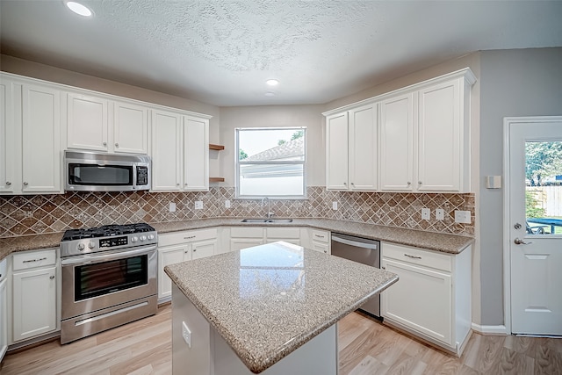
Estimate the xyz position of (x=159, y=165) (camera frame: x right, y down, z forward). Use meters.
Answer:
(-1.53, -0.28, 3.00)

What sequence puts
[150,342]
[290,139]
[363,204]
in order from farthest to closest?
[290,139] > [363,204] > [150,342]

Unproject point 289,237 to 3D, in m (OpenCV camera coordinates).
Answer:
(0.11, 0.68, 3.24)

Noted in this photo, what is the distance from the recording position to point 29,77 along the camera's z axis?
2197 millimetres

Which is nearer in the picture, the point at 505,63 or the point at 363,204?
the point at 505,63

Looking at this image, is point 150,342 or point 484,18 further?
point 150,342

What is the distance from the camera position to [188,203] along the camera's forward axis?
3533 millimetres

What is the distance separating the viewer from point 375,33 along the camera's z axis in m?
2.02

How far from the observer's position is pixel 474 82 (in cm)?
231

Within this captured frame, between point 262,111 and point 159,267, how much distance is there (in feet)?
8.64

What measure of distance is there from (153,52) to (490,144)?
11.0 ft

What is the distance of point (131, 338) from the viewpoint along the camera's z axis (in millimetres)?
2232

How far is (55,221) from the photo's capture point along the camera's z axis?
101 inches

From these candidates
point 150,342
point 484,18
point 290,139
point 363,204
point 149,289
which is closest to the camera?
point 484,18

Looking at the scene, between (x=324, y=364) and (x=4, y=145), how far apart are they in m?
3.12

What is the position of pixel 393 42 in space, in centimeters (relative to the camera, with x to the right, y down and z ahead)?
(102, -131, 215)

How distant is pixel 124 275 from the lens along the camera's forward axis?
2451 millimetres

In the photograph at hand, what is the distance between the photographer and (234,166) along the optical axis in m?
3.86

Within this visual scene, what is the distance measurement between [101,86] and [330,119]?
2871 millimetres

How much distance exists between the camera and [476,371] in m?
1.82

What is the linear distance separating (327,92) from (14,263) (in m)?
3.71

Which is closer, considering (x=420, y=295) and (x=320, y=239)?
(x=420, y=295)

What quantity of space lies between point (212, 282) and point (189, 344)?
0.36 m
